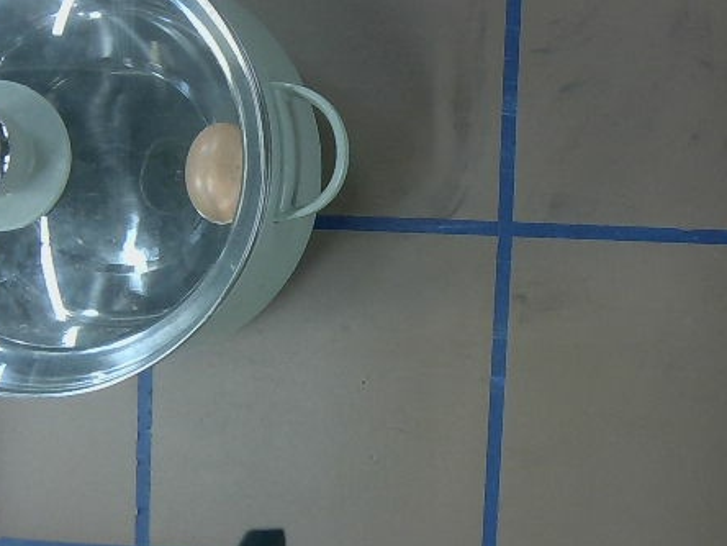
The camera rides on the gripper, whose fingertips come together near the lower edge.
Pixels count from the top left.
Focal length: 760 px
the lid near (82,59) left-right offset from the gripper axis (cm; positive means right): -23.7
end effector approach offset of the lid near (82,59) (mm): 309
